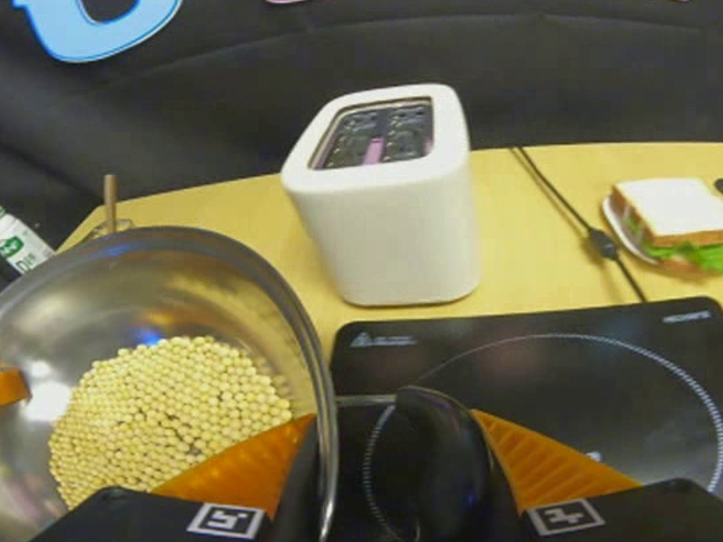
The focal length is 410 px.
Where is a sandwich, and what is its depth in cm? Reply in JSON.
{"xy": [680, 223], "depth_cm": 25.6}
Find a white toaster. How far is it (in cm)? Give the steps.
Pixel: (387, 196)
Edges: (295, 206), (472, 190)
Span in the image = √((472 − 295)² + (206 − 190)²) = 178 px
True span ≈ 10.8 cm
Depth = focal length × true span / span in the image = 410 × 10.8 / 178 = 24.9 cm
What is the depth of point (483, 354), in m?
0.23
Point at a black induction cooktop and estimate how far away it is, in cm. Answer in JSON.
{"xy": [600, 383], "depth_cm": 19.7}
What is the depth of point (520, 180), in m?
0.42
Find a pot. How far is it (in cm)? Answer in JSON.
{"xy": [134, 317], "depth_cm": 21.7}
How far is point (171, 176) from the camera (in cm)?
65.2
